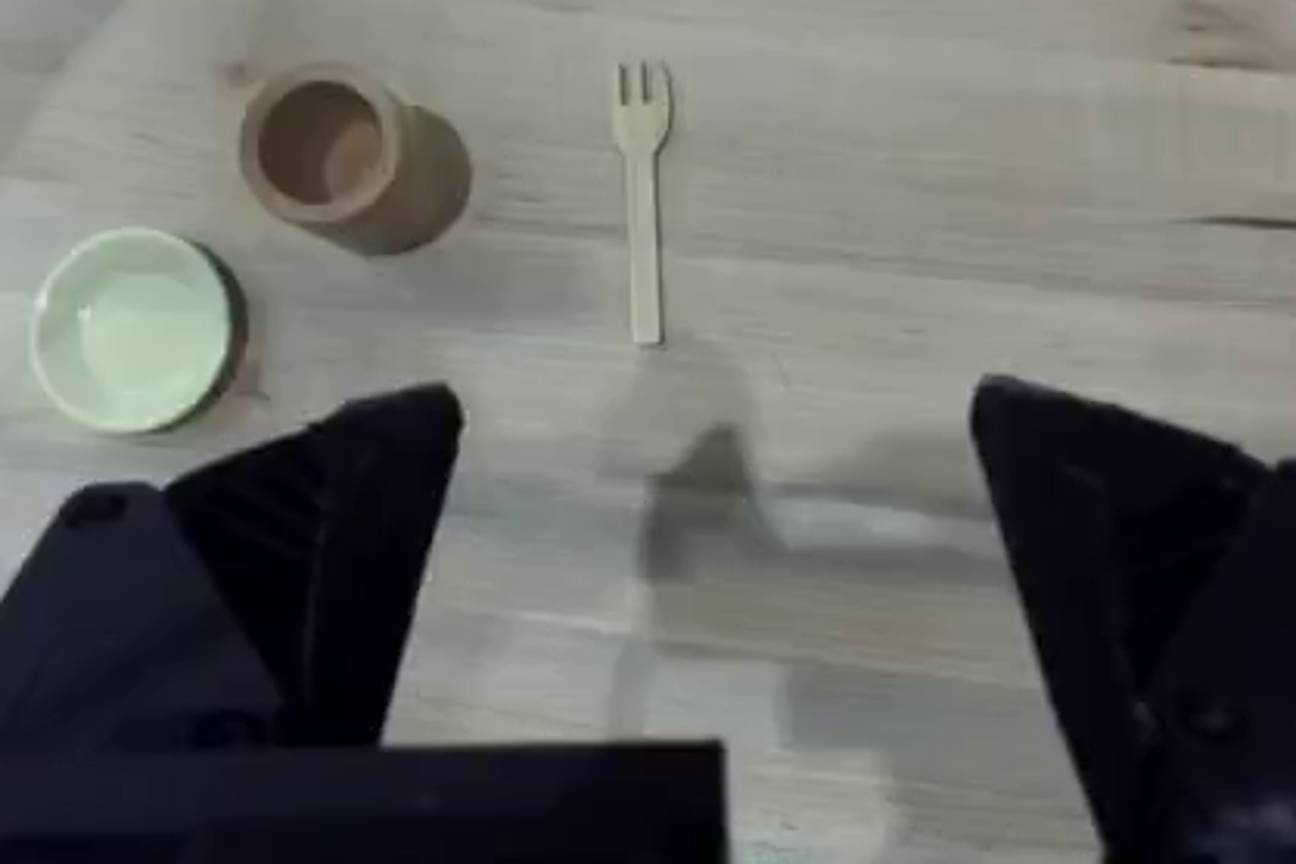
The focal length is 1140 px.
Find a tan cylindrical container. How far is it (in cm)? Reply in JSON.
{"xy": [330, 138], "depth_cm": 42.7}
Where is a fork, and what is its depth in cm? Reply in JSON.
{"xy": [641, 88], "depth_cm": 44.1}
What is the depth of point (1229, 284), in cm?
42.1
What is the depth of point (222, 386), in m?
0.437
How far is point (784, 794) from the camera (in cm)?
41.0
